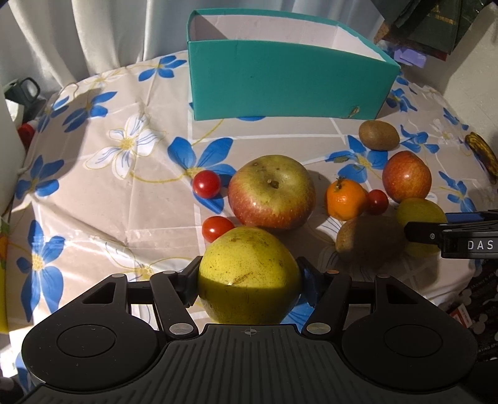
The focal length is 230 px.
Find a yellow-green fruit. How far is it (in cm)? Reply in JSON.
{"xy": [249, 277], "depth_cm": 10.3}
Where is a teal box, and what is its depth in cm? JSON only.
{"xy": [255, 62], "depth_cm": 21.9}
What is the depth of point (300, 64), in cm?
22.6
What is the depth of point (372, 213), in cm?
22.2
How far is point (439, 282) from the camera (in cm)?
19.0
